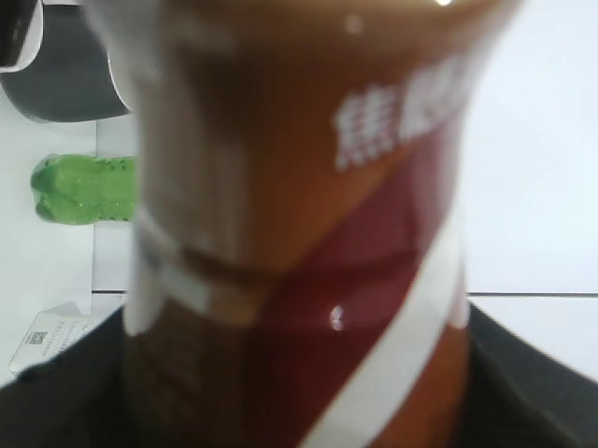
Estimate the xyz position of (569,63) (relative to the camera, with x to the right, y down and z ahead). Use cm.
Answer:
(27.6, -14.7, 47.5)

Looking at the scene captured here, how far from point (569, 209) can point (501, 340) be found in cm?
48.4

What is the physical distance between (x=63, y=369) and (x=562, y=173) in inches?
20.71

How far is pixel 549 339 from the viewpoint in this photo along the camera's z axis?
20.26 inches

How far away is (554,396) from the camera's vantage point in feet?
0.216

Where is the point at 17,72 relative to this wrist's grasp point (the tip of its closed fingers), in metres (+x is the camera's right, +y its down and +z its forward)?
(-0.192, -0.117, 0.193)

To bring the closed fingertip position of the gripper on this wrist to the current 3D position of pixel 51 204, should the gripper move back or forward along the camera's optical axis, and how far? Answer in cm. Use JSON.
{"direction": "forward", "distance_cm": 22.7}

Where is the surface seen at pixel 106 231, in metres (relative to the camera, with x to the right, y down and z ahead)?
(-0.183, 0.022, 0.433)

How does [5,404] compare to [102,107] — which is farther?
[102,107]

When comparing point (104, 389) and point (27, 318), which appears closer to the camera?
point (104, 389)

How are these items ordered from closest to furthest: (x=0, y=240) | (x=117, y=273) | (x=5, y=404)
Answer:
(x=5, y=404) < (x=0, y=240) < (x=117, y=273)

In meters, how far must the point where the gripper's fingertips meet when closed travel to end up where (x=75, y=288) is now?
0.326

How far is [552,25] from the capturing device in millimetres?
469

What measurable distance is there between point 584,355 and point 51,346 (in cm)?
53.6

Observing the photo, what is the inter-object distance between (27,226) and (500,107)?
0.445 metres

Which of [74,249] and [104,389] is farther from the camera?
[74,249]

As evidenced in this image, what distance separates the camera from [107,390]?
6.9cm

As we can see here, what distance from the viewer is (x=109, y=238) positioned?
0.436 metres

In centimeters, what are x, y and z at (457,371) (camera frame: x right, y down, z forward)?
(2.8, 2.9, 8.2)

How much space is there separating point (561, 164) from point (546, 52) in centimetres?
11.7

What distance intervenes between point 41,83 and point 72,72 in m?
0.024

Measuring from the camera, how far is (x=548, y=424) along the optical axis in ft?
0.191

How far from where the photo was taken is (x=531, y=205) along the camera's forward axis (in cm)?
49.4

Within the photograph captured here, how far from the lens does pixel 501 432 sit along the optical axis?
65 millimetres

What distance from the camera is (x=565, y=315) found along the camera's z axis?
0.512m

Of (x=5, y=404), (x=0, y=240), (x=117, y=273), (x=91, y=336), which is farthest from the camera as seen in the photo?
(x=117, y=273)

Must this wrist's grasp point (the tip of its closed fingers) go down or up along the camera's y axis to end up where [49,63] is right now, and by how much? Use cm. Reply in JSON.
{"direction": "up", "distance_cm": 12.2}
